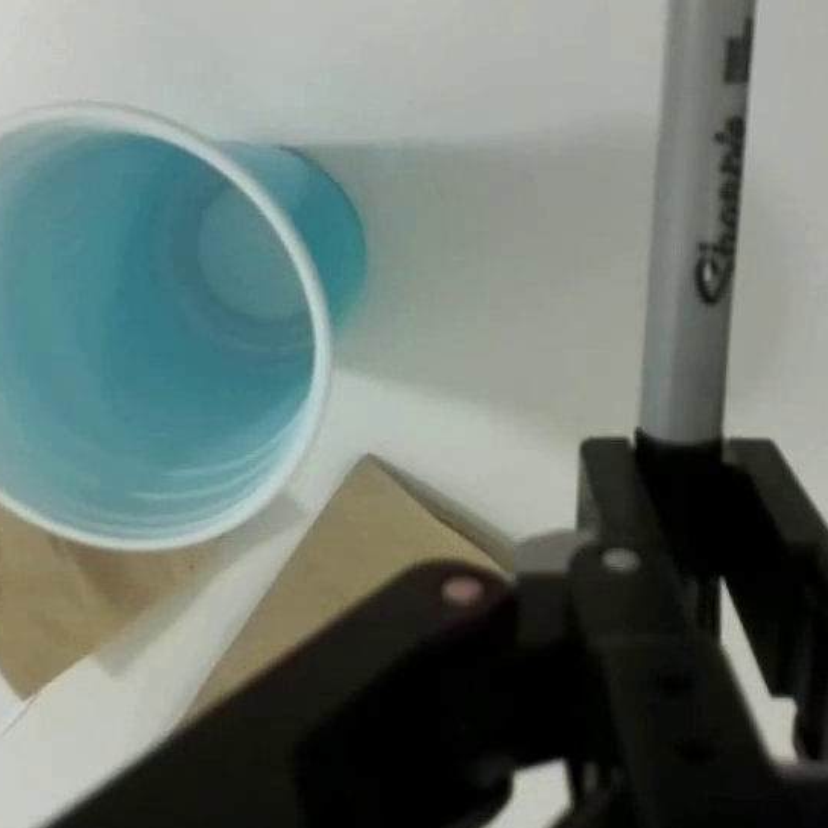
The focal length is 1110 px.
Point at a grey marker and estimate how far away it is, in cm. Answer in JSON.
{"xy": [698, 269], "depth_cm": 15.0}
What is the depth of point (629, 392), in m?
0.346
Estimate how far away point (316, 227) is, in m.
0.277
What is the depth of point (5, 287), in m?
0.263
